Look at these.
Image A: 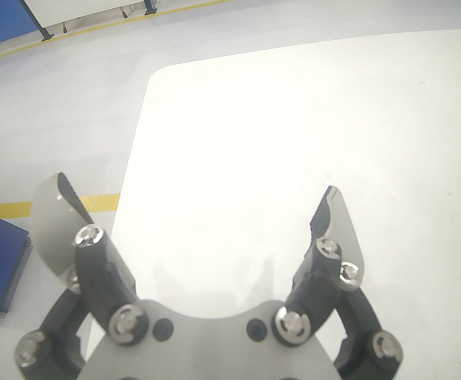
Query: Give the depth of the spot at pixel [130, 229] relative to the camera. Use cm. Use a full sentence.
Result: The spot at pixel [130, 229] sits 30.6 cm from the camera.
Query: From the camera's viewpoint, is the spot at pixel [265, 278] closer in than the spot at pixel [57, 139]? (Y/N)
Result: Y.
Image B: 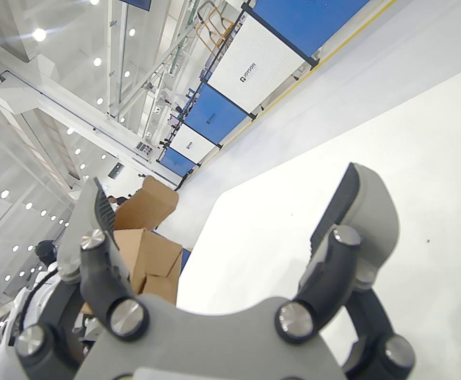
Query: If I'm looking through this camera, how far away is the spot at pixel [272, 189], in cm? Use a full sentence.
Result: The spot at pixel [272, 189] appears at a camera distance of 63.4 cm.
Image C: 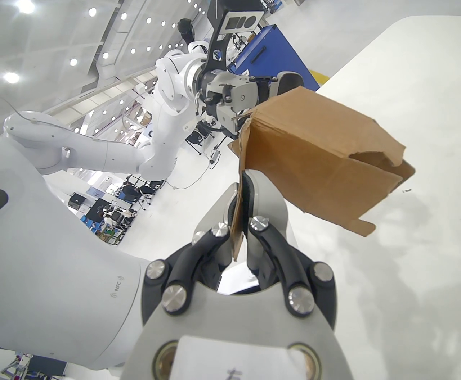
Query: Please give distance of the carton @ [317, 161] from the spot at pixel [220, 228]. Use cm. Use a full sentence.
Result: Measured in 3D, the distance from the carton @ [317, 161] to the spot at pixel [220, 228] is 8.2 cm.
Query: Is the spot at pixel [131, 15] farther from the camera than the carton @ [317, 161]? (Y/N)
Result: Y.
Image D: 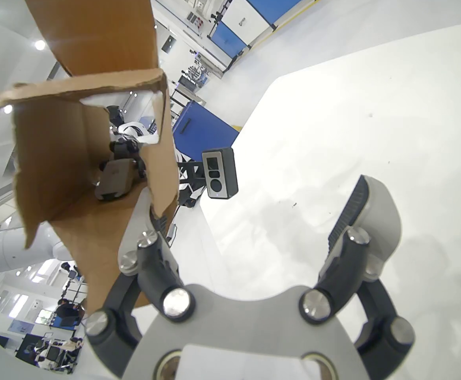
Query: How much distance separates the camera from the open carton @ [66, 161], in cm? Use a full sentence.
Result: Seen from the camera, the open carton @ [66, 161] lies at a depth of 12.9 cm.
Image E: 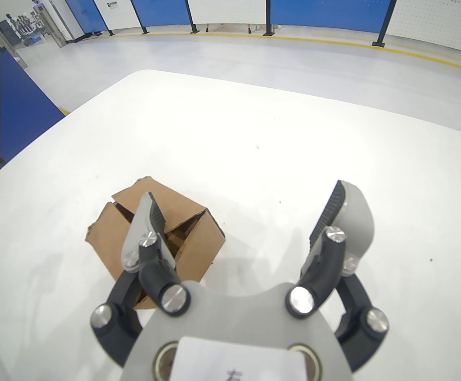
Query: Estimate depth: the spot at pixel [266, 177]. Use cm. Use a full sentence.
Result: In this image, the depth of the spot at pixel [266, 177] is roughly 25.1 cm.
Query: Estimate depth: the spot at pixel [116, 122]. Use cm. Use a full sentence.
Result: The spot at pixel [116, 122] appears at a camera distance of 38.2 cm.
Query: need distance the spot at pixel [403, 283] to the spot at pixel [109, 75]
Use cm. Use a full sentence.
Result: As the crow flies, the spot at pixel [403, 283] to the spot at pixel [109, 75] is 327.5 cm.
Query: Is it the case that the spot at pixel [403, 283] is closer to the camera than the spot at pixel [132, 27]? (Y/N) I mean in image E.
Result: Y.
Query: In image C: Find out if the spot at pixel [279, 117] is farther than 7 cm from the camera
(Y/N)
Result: Y.
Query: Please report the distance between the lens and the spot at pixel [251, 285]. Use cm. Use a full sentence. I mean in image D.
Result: The spot at pixel [251, 285] appears at a camera distance of 35.7 cm.
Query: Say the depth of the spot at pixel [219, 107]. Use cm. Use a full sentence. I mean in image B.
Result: The estimated depth of the spot at pixel [219, 107] from the camera is 404.5 cm.
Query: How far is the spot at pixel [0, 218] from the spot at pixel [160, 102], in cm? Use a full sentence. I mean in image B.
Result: Between the spot at pixel [0, 218] and the spot at pixel [160, 102], the distance is 449.6 cm.
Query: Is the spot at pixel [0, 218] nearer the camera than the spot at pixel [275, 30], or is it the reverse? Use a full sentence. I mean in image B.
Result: Comparing the spot at pixel [0, 218] with the spot at pixel [275, 30], the nearer to the camera is the spot at pixel [275, 30].
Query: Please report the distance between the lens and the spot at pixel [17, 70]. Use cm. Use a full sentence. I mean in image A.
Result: The distance from the camera to the spot at pixel [17, 70] is 217.7 cm.
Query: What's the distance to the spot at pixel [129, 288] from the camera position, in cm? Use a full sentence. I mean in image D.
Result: Relative to the camera, the spot at pixel [129, 288] sits at a depth of 8.2 cm.
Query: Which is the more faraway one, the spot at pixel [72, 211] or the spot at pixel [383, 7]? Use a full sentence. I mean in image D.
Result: Comparing the spot at pixel [383, 7] and the spot at pixel [72, 211], the more distant object is the spot at pixel [383, 7].
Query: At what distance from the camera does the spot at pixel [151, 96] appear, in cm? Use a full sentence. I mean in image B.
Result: The spot at pixel [151, 96] is at a depth of 506.6 cm.
